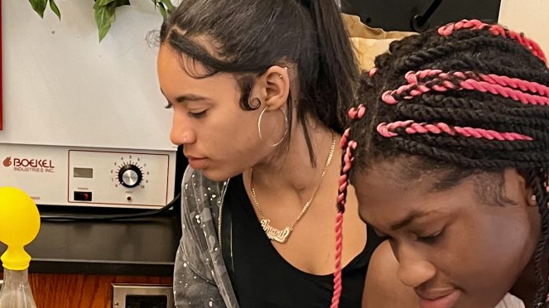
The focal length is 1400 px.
Q: Camera distance of the yellow balloon?
A: 0.52 meters
B: 1.50 meters
C: 2.55 meters
D: 0.89 meters
A: B
